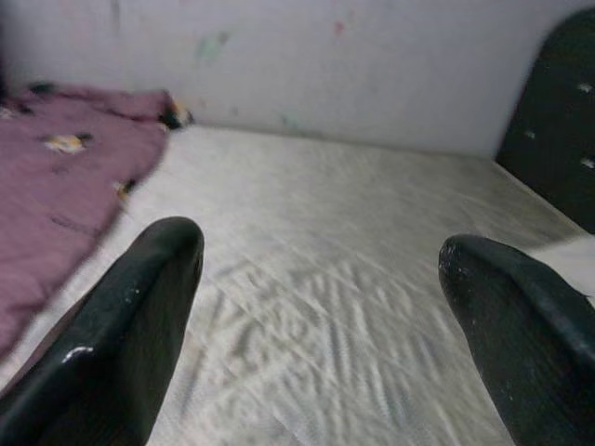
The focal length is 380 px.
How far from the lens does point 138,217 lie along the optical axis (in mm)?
821

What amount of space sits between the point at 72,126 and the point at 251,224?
0.68m

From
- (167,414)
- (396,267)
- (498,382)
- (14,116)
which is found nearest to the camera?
(498,382)

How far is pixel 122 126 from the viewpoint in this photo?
1158 mm

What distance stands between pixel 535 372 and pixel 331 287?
652mm

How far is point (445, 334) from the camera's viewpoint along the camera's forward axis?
645mm

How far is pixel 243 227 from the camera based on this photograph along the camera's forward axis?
2.772 ft

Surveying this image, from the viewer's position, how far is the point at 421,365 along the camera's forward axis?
582 mm

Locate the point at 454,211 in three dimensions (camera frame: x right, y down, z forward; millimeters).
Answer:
(431, -30, 1061)

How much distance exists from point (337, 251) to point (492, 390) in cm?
73.4

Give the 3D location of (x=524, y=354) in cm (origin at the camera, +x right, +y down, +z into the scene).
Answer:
(4.1, 2.4, 6.8)

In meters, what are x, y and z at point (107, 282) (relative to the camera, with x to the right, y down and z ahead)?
(-0.035, 0.011, 0.069)

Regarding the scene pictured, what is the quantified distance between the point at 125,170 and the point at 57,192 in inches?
6.57

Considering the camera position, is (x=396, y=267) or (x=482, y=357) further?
(x=396, y=267)

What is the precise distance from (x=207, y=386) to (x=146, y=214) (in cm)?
46.5

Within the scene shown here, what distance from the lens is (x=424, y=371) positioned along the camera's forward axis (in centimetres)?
57.4

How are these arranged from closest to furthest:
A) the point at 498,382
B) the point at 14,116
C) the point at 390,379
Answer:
the point at 498,382, the point at 390,379, the point at 14,116

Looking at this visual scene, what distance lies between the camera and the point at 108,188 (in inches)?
33.57

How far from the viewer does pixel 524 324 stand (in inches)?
2.69

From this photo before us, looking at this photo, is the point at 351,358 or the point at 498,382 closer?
the point at 498,382

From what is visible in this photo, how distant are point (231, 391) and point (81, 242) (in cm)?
41.0

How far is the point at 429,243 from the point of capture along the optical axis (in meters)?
0.89

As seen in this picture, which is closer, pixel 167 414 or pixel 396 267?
pixel 167 414
